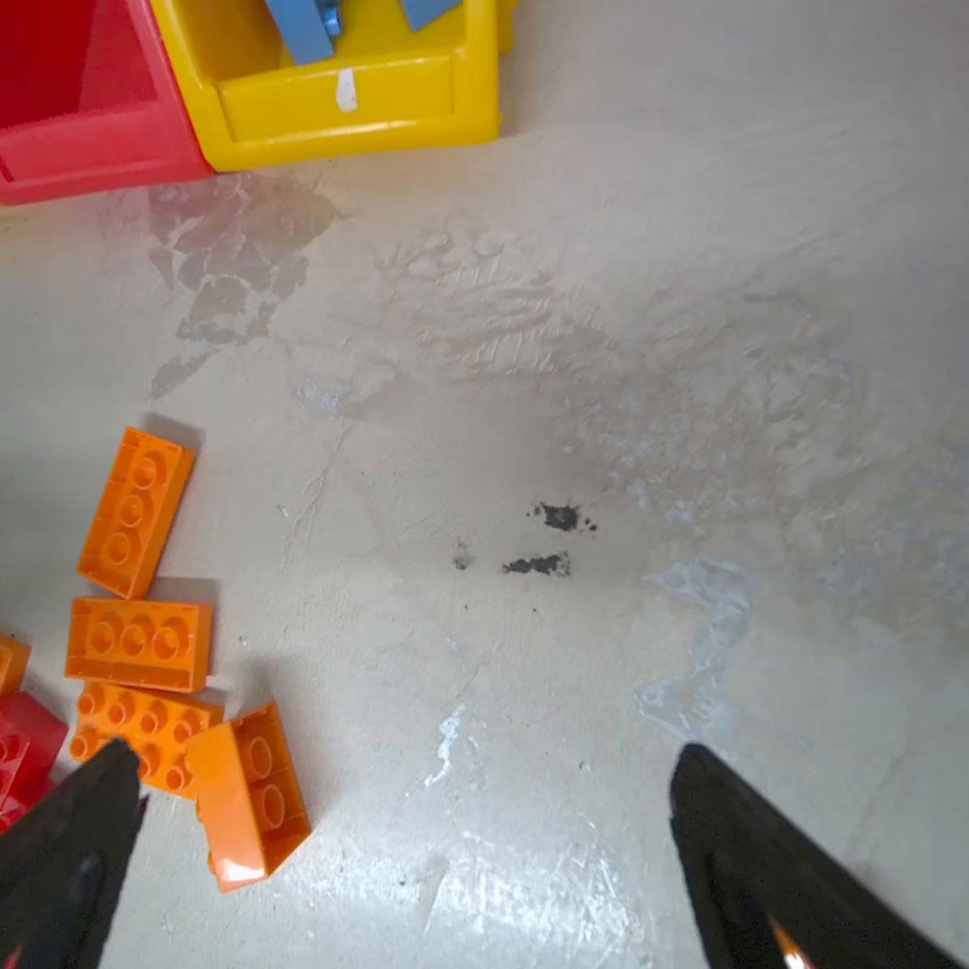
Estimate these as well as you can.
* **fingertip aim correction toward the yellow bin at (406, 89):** right 0.3 cm, up 11.5 cm
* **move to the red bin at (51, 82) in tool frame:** left 17.6 cm, up 13.0 cm, forward 27.2 cm
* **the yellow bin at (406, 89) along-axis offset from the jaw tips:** 16.9 cm
